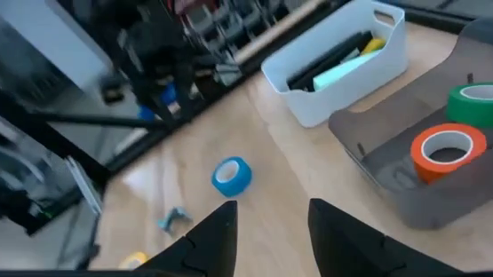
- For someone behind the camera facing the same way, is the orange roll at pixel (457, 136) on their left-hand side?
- no
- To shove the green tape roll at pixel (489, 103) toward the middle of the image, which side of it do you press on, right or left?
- right
